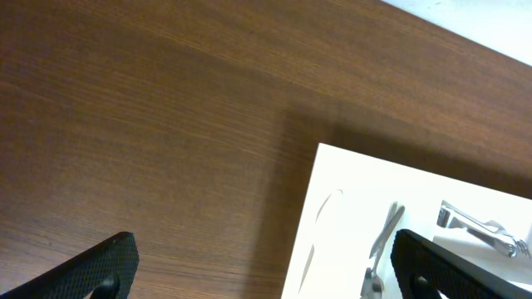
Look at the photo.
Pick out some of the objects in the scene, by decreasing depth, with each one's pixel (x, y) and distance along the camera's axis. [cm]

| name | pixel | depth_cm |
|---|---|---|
| silver metal spoon | [372, 287] | 37.0 |
| white tray | [350, 194] | 35.8 |

